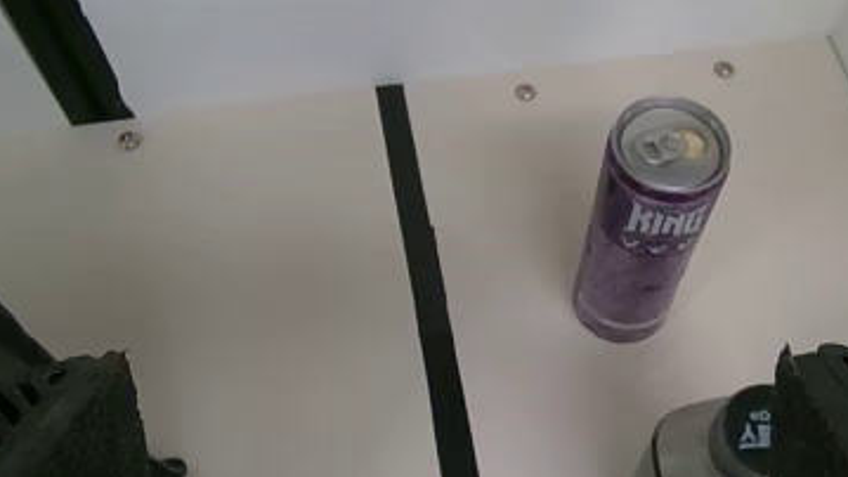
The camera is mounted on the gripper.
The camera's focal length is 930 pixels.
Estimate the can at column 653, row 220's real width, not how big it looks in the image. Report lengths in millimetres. 53
